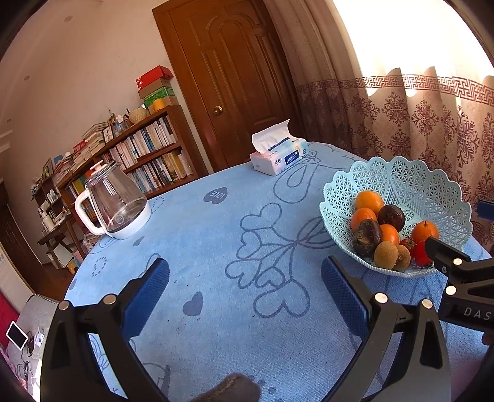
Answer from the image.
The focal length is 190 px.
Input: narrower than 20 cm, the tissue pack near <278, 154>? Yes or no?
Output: Yes.
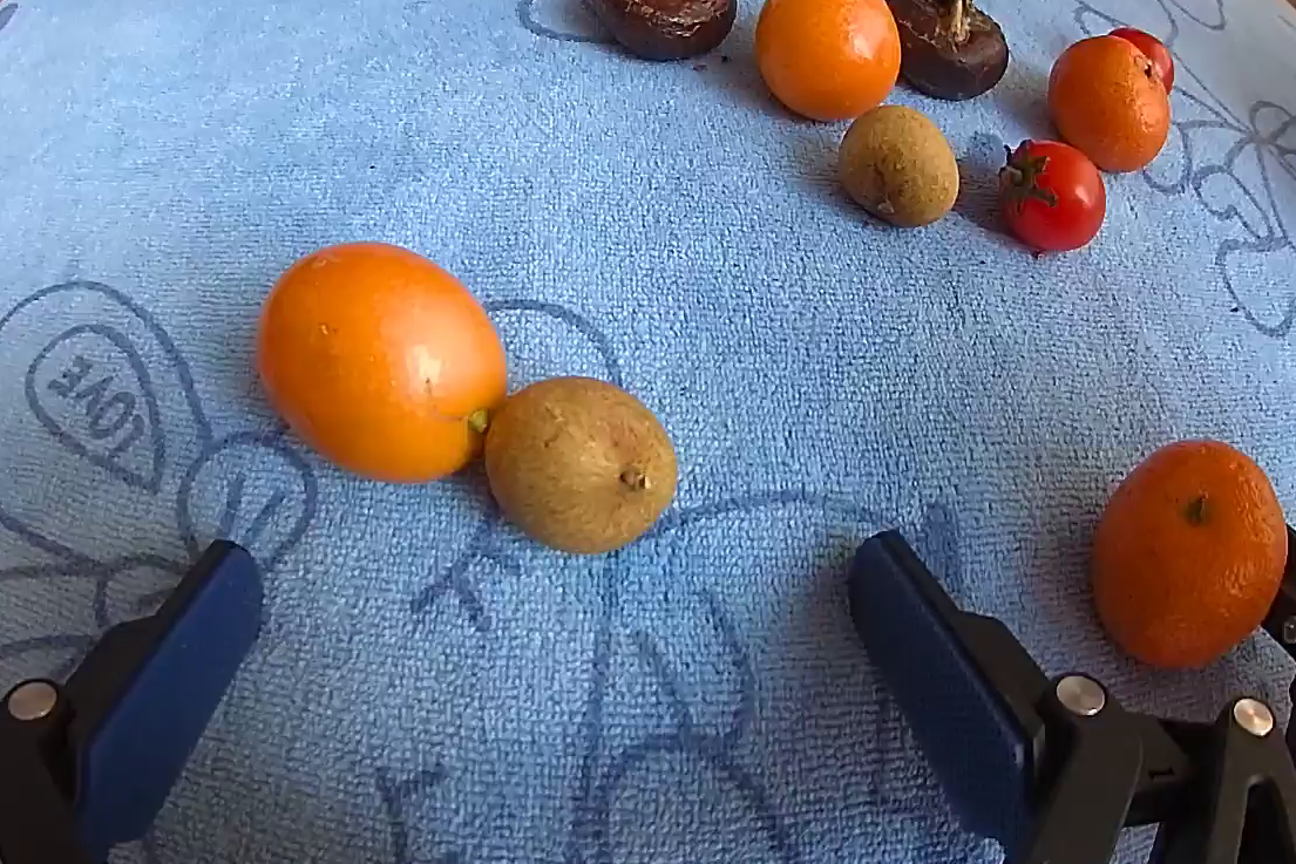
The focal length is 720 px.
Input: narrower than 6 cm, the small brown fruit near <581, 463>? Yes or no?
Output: Yes.
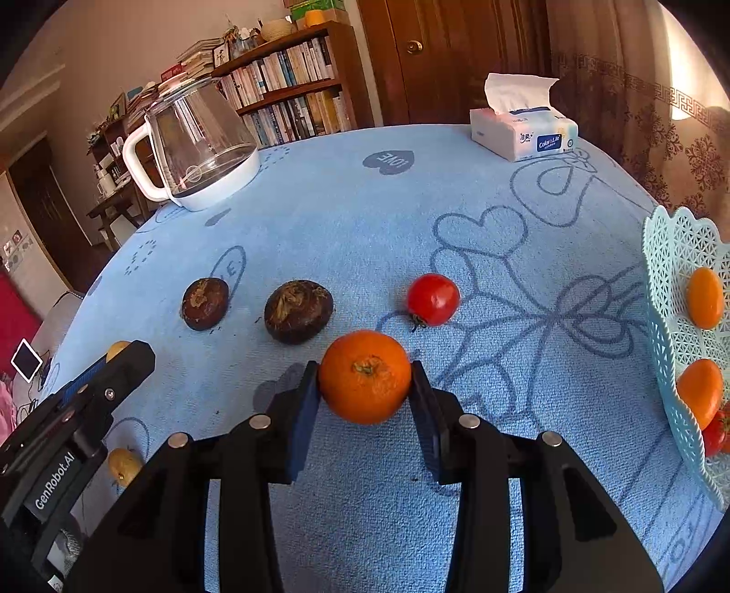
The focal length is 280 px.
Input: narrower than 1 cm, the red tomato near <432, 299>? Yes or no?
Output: No.
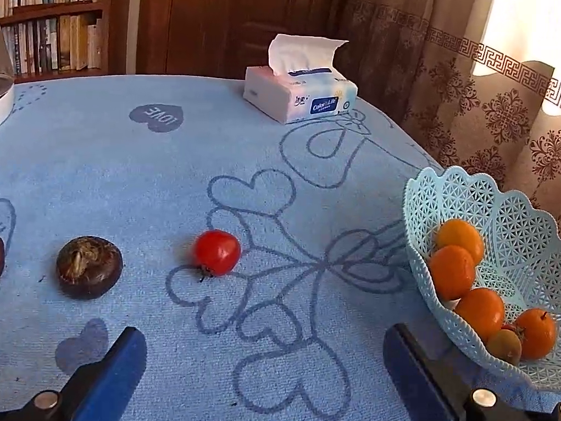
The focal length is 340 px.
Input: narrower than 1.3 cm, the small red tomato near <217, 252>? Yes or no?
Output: No.
